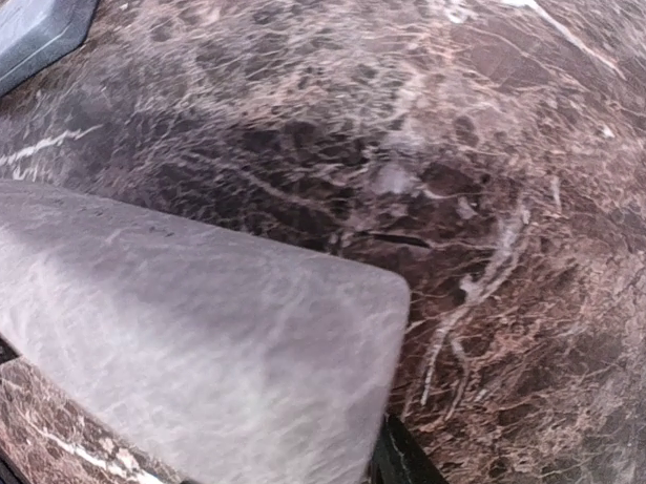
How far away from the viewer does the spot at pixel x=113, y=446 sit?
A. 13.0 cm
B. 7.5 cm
A
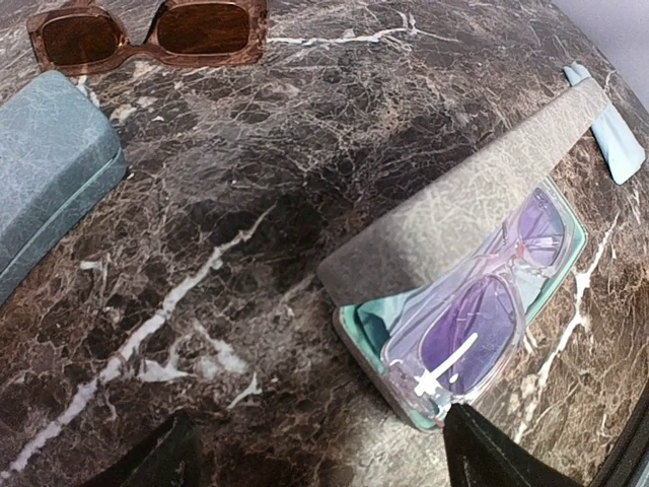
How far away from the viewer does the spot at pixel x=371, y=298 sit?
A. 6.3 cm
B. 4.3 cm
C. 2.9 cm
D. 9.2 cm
D
